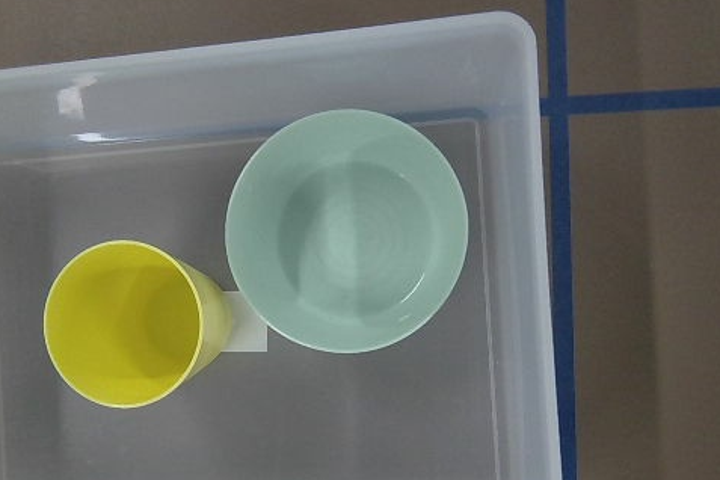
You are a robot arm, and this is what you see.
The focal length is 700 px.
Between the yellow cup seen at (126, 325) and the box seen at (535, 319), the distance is 8.5 inches.
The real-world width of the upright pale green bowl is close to 4.7 inches.
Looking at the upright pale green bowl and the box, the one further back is the upright pale green bowl.
